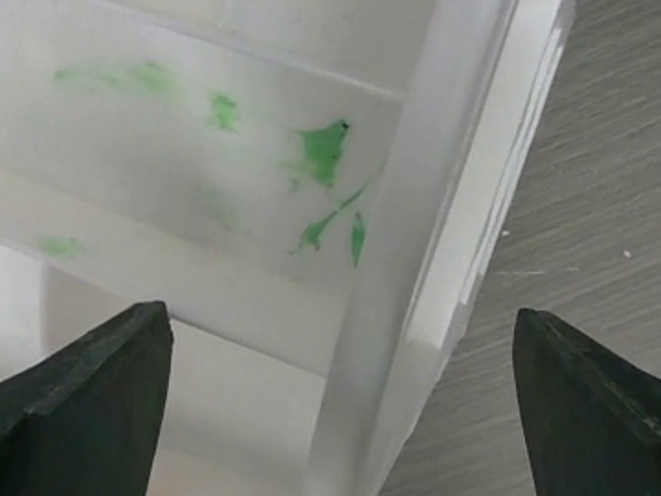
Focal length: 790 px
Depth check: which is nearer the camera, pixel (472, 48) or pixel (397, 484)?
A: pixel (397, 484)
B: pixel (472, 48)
B
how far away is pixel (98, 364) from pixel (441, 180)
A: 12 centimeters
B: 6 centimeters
B
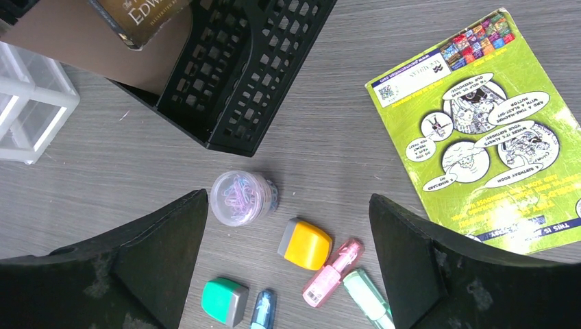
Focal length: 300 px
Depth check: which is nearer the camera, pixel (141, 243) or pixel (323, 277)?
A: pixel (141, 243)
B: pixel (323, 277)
A
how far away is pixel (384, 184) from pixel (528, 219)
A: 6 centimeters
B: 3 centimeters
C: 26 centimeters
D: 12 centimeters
D
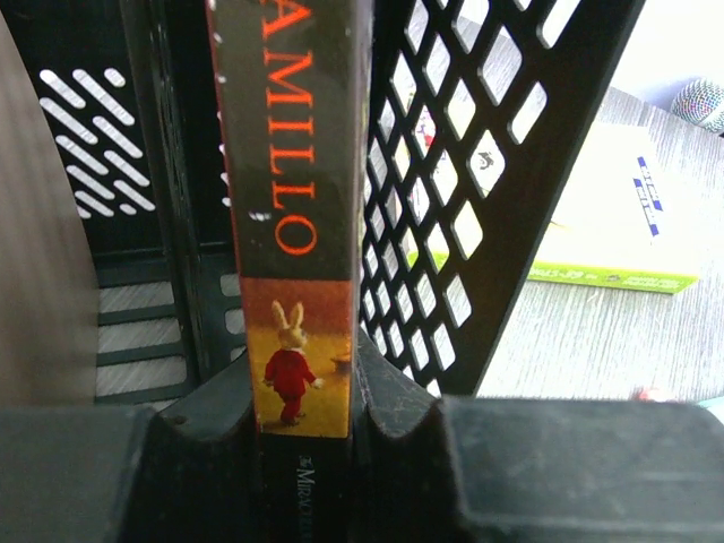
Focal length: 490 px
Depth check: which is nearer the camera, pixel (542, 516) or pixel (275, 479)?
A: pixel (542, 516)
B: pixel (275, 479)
A
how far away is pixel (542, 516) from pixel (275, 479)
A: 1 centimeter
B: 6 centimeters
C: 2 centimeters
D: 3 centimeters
B
